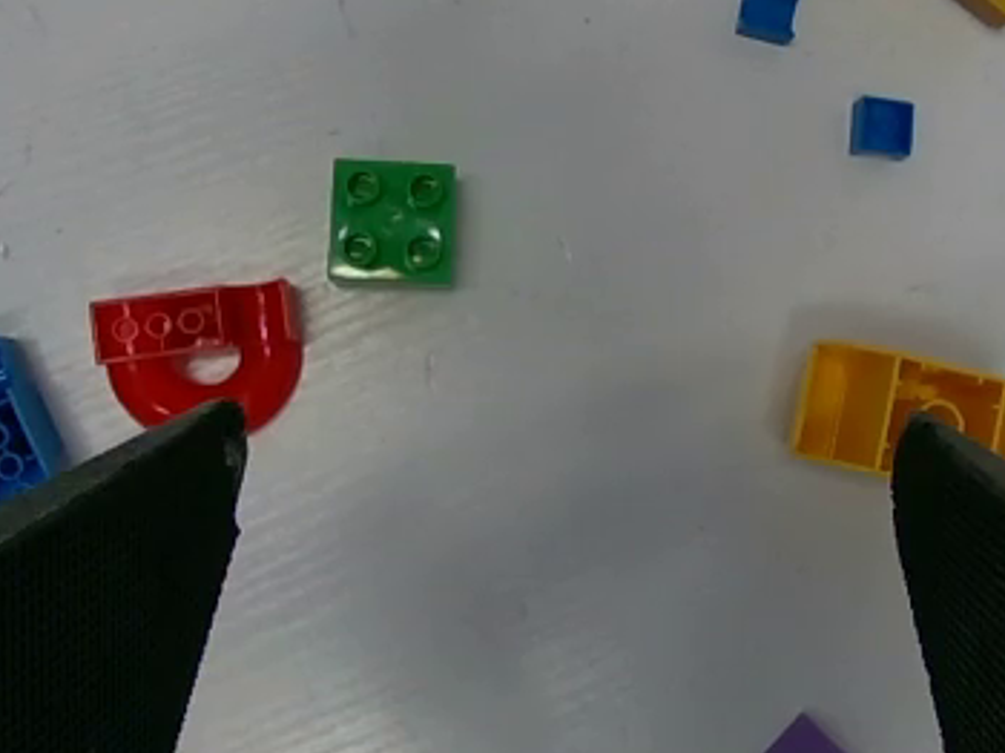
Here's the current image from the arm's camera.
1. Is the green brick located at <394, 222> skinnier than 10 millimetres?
no
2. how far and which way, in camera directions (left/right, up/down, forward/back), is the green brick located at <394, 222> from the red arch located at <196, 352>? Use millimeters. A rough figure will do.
51 millimetres right, 33 millimetres up and 2 millimetres forward
